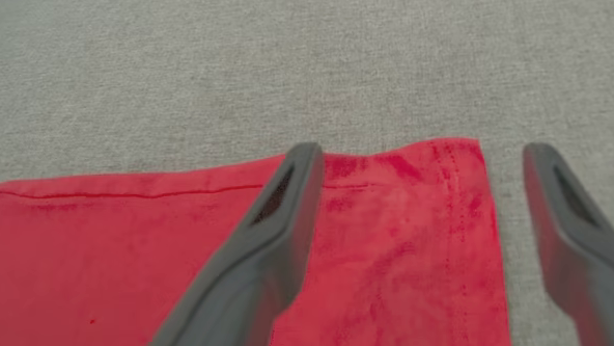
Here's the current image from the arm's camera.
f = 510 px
the surface at <467, 285> camera distance (inches): 6
larger camera distance the surface at <152, 91> or the surface at <193, 316>: surface at <152, 91>
the surface at <124, 65> z distance from camera (inches): 11
Distance (the surface at <151, 42>, the surface at <193, 316>) (inches): 10
the surface at <151, 42> range from camera (inches): 12
